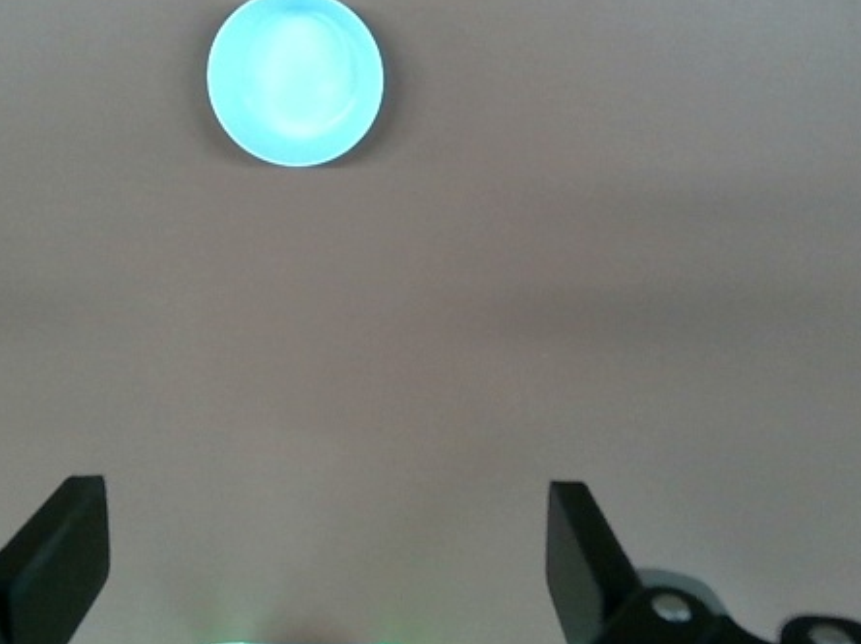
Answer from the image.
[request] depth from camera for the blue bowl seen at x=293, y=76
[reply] 55.1 centimeters
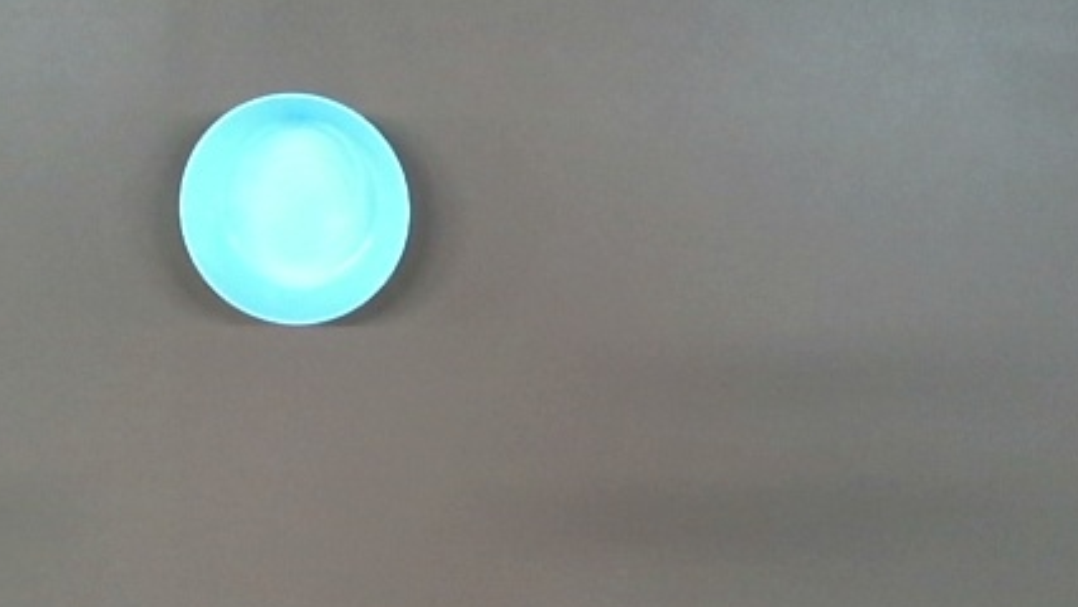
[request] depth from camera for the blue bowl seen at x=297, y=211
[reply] 55.3 centimeters
